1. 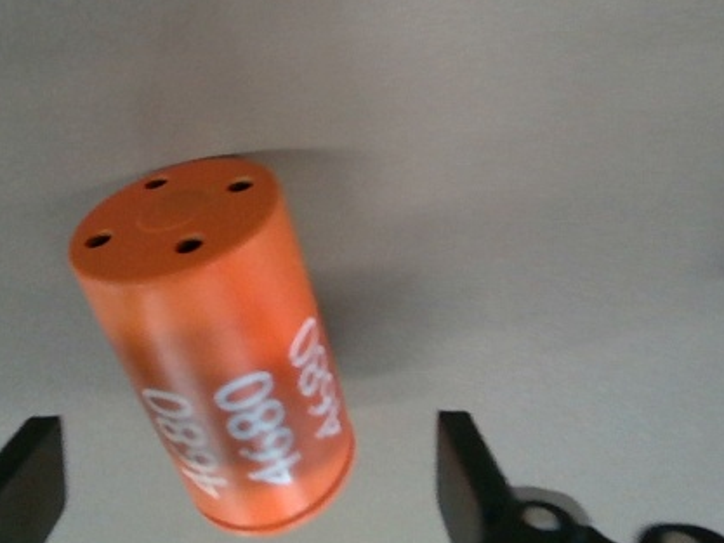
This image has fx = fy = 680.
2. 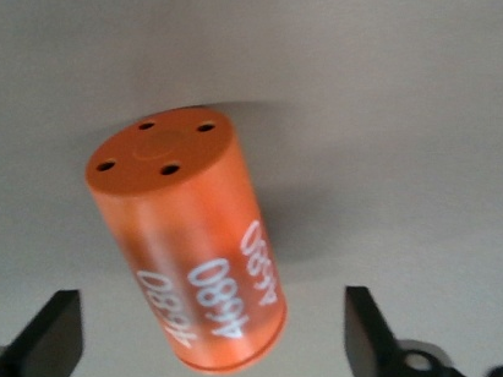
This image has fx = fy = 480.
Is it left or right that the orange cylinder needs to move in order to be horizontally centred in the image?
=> right
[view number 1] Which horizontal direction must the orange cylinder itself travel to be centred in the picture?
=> right
